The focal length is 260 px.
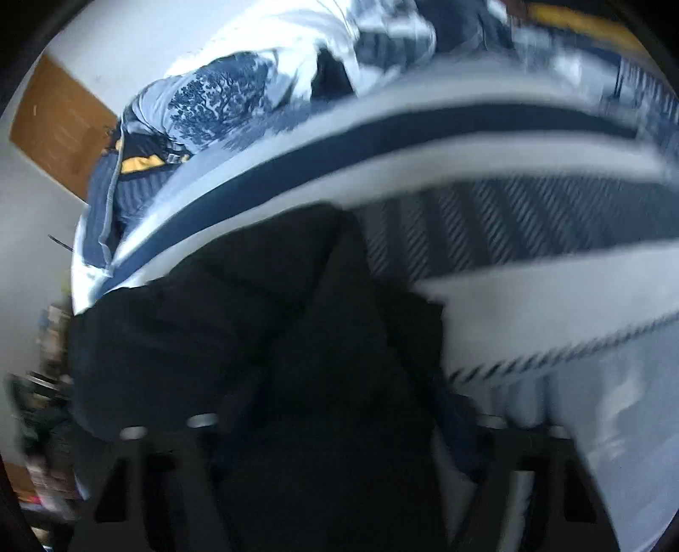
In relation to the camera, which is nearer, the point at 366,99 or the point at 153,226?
the point at 366,99

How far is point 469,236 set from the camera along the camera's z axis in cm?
18.6

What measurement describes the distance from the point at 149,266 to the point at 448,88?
608 mm

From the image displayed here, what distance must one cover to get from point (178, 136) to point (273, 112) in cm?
30.4

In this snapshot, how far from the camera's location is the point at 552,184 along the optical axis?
0.549ft

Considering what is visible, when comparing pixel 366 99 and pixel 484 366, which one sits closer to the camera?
pixel 484 366

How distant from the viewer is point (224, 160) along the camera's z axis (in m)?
0.433

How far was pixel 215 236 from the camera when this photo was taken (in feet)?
1.076

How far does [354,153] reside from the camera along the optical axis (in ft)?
0.908

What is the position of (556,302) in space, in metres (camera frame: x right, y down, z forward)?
(0.151, 0.002, 0.140)

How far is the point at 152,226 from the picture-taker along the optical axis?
1.613 feet

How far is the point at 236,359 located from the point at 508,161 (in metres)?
0.293

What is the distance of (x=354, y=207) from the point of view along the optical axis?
24.2 cm

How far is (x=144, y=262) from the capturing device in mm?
431

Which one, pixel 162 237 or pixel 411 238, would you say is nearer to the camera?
pixel 411 238

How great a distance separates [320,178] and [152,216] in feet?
1.749

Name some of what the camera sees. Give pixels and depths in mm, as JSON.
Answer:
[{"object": "bed cover", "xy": [530, 306], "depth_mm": 148}]

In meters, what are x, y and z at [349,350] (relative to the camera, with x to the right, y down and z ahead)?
(0.004, 0.031, 0.152)
